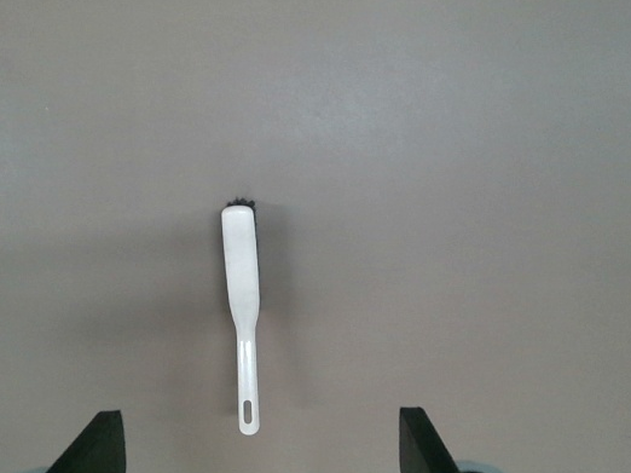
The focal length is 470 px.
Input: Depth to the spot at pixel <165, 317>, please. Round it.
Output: The distance between the lens and the spot at pixel <165, 317> is 61 cm.
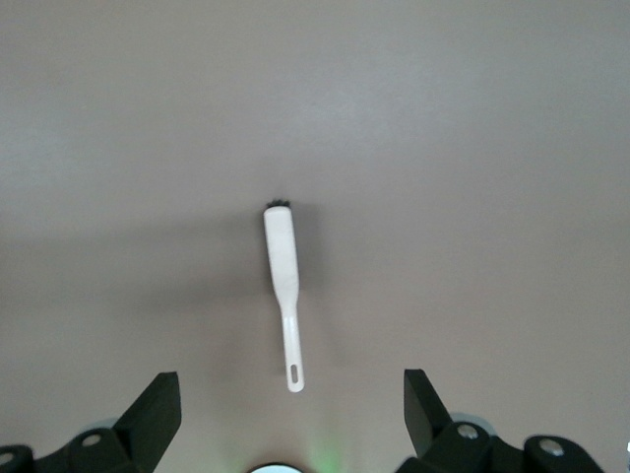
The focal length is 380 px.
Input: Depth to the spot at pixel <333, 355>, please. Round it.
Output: The distance between the lens and the spot at pixel <333, 355> is 65 cm.
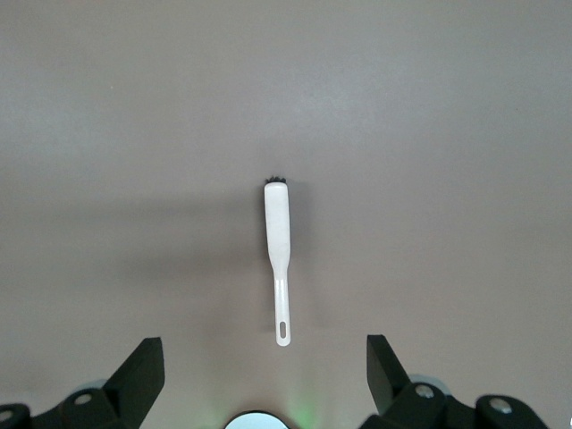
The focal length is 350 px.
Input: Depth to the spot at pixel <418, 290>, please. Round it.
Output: The distance between the lens and the spot at pixel <418, 290> is 66 cm.
